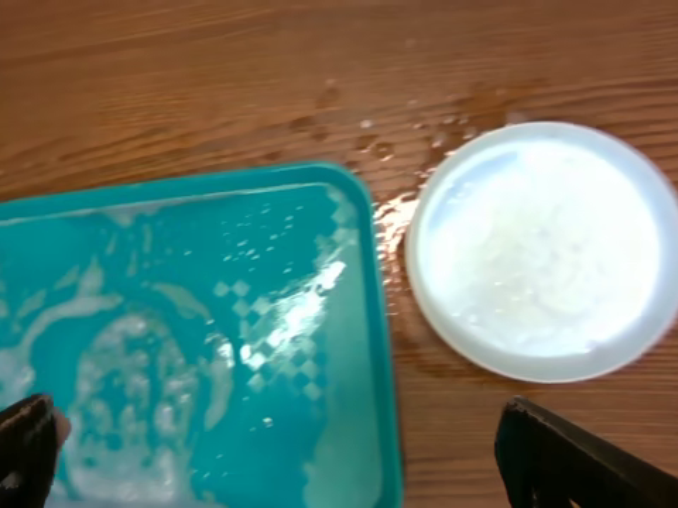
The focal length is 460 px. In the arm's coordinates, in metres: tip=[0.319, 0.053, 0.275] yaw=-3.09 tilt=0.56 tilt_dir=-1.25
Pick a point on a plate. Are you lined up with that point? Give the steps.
Plate: at (550, 251)
Spot straight below the gripper: (335, 333)
Gap right in the image ≈ 0.159 m
Gap up in the image ≈ 0.062 m
Image right, in the arm's axes = (cos(yaw), sin(yaw)) = (cos(-3.09), sin(-3.09)) = (-0.999, -0.052)
Image up, in the arm's axes = (-sin(yaw), cos(yaw)) = (0.052, -0.999)
Move = gap right · image right + gap up · image up = 0.159 · (-0.999, -0.052) + 0.062 · (0.052, -0.999) = (-0.156, -0.070) m
New position = tip + move = (0.319, 0.053) + (-0.156, -0.070) = (0.163, -0.017) m
Length of the move = √((-0.156)² + (-0.070)²) = 0.171 m
Lined up (within 0.02 m)? 0.171 ≥ 0.02, so no
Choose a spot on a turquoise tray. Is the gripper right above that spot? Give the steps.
Turquoise tray: at (335, 424)
Spot straight below the gripper: (335, 333)
Gap right in the image ≈ -0.001 m
Gap up in the image ≈ -0.071 m
Image right, in the arm's axes = (cos(yaw), sin(yaw)) = (cos(-3.09), sin(-3.09)) = (-0.999, -0.052)
Image up, in the arm's axes = (-sin(yaw), cos(yaw)) = (0.052, -0.999)
Move = gap right · image right + gap up · image up = -0.001 · (-0.999, -0.052) + (-0.071) · (0.052, -0.999) = (-0.003, 0.071) m
New position = tip + move = (0.319, 0.053) + (-0.003, 0.071) = (0.316, 0.124) m
Length of the move = √((-0.003)² + 0.071²) = 0.071 m
Lined up (within 0.02 m)? 0.071 ≥ 0.02, so no
